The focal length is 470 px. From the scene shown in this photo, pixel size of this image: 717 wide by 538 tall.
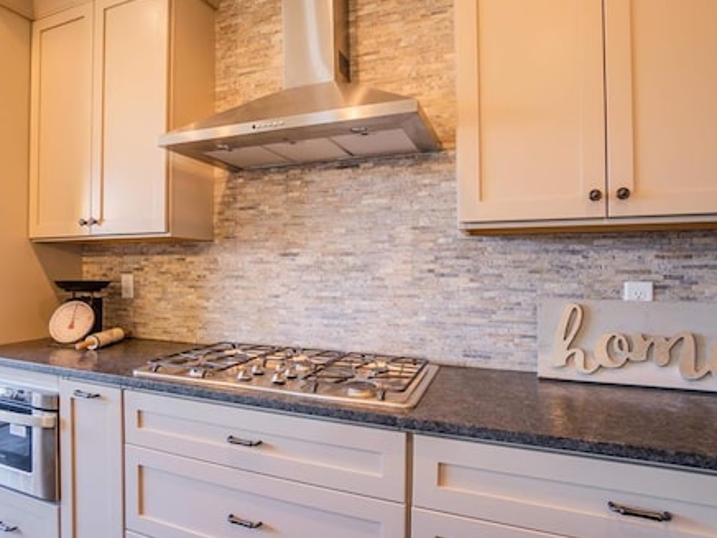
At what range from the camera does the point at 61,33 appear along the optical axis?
6.95 ft

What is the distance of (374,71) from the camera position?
2001 mm

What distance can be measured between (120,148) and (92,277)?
2.83 feet

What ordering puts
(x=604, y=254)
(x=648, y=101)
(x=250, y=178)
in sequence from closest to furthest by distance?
(x=648, y=101) < (x=604, y=254) < (x=250, y=178)

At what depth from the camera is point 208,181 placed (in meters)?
2.18

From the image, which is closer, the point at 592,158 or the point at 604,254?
the point at 592,158

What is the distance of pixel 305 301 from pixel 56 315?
1.23 m

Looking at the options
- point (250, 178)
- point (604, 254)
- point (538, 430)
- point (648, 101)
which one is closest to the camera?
point (538, 430)

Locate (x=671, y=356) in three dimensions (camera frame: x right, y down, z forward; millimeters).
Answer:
(985, 279, 1644)

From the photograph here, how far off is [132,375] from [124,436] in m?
0.22

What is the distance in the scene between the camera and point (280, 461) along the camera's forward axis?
136cm

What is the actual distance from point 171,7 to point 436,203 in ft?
4.62

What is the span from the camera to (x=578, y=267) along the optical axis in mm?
1777

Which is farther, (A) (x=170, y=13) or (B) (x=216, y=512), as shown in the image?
(A) (x=170, y=13)

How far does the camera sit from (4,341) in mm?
2054

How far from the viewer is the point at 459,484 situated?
1.24 metres

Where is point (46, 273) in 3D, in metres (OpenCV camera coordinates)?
(-1.65, 0.03, 2.28)

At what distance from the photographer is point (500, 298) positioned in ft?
6.04

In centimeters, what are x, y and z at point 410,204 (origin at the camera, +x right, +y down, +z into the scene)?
(20, -26, 194)

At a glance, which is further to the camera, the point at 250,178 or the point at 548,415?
the point at 250,178

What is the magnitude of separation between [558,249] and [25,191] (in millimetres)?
2443

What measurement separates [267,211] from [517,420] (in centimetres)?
138

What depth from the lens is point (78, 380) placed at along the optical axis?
1616 millimetres
